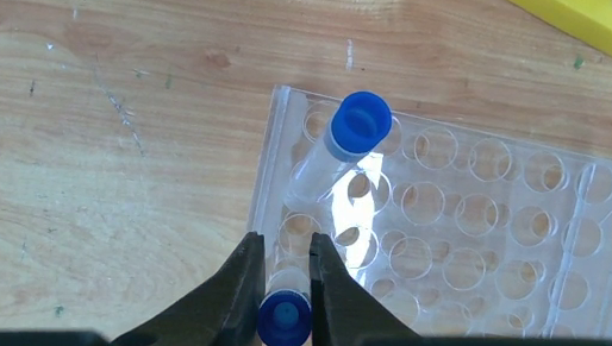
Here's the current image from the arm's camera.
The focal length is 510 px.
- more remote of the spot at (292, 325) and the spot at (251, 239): The spot at (251, 239).
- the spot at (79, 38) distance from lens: 19.5 centimeters.
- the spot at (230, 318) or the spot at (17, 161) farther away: The spot at (17, 161).
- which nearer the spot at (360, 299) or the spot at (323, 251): The spot at (360, 299).
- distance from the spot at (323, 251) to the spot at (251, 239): 2.4 centimeters.
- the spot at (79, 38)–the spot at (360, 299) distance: 15.7 centimeters.
